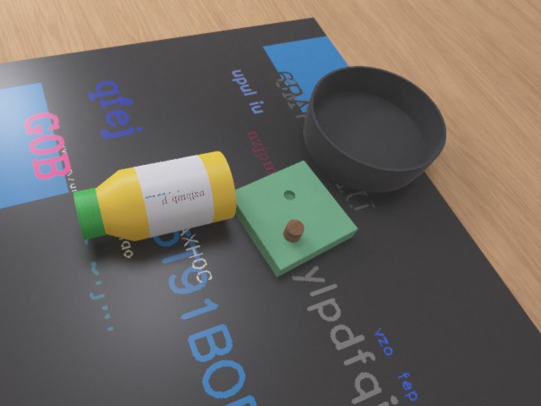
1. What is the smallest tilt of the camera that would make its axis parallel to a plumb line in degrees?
34 deg
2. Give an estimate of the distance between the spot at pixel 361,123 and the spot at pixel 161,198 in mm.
192mm
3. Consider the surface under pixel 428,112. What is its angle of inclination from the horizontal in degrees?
88 deg
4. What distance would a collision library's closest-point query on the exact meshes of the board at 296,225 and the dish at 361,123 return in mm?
13mm
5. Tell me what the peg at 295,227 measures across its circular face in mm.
12mm
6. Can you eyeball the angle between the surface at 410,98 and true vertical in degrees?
4 deg
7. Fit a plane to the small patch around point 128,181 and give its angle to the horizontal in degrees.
7 deg
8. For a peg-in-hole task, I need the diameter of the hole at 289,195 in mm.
8mm
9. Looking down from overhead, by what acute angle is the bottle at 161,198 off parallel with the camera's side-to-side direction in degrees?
22 deg
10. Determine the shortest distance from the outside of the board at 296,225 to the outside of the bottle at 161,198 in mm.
5mm
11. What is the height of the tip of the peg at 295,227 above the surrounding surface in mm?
10mm
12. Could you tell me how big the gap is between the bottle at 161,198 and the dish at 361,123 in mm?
80mm
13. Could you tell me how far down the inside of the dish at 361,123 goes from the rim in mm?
25mm
